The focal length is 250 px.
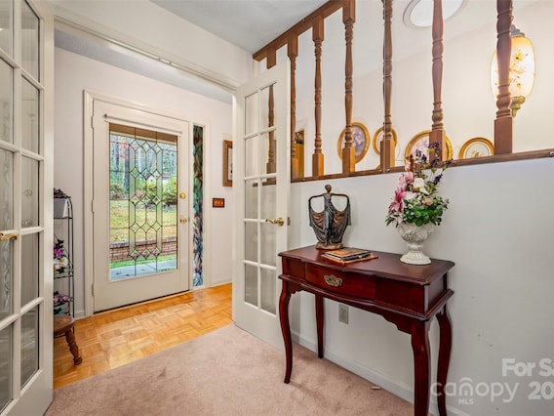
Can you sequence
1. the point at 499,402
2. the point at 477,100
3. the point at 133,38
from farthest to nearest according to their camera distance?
the point at 477,100 → the point at 133,38 → the point at 499,402

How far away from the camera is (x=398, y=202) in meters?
1.12

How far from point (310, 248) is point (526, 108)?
219cm

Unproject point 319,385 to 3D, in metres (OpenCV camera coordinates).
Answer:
(0.26, 1.06, 1.47)

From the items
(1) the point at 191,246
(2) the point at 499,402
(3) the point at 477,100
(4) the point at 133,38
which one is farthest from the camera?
(1) the point at 191,246

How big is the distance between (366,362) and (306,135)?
283cm

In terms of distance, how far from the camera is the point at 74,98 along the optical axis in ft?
8.20

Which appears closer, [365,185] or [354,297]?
[354,297]

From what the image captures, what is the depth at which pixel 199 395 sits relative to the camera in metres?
1.45

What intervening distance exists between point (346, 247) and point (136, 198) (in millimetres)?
2445

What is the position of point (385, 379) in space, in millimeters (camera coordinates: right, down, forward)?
(634, 988, 1405)

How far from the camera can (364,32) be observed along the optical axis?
2191 millimetres

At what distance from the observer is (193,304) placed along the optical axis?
9.27ft

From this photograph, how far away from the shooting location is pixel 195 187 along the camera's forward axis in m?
3.36

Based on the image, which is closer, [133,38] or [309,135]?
[133,38]

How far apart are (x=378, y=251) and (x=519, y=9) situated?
246cm

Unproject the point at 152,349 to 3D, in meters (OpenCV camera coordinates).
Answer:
(-0.94, 1.07, 1.95)

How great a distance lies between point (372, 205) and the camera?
4.83 feet

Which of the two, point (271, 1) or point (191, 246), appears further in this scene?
point (191, 246)

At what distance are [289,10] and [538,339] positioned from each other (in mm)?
2489

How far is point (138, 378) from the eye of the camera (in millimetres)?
1616

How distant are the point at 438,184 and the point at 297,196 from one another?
978 mm

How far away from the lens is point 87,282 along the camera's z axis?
2535mm
